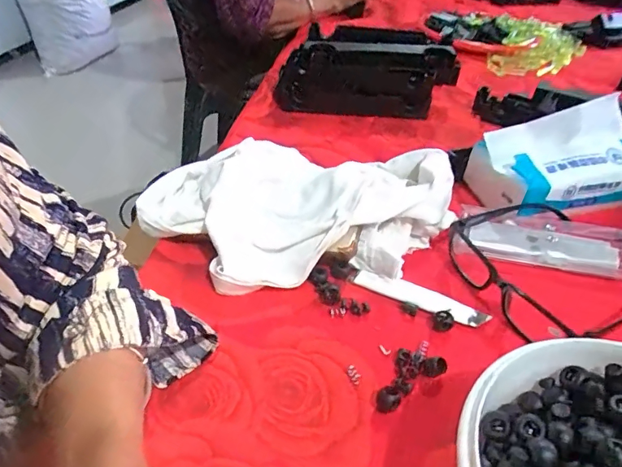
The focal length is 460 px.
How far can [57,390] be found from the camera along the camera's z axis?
0.244 meters

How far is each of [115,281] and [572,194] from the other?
409 millimetres

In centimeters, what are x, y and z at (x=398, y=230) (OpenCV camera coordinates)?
(8.0, -0.3, 42.2)

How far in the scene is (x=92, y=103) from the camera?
1599 millimetres

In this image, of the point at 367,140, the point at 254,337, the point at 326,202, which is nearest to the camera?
the point at 254,337

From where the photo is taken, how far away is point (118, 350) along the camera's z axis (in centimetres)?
25.8

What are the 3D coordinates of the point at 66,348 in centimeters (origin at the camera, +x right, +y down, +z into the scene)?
(-13.4, 6.3, 25.3)

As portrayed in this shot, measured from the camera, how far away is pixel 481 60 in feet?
2.741

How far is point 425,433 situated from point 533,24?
0.911 metres

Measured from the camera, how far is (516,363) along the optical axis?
0.252 m

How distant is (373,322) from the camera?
35.7cm

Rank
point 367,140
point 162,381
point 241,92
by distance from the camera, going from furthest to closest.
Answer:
point 241,92
point 367,140
point 162,381

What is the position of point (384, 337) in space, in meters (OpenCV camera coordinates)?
(0.054, 0.077, 0.344)

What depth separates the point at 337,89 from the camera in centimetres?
64.1

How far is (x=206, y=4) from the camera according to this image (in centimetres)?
92.3

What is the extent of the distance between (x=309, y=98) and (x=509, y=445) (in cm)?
52.8

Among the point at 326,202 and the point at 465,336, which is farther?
the point at 326,202

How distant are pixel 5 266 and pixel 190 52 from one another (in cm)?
92.4

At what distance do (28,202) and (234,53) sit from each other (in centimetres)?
79.7

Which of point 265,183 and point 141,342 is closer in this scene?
point 141,342

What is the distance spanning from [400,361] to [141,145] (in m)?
1.452

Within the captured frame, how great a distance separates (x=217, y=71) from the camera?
3.350ft
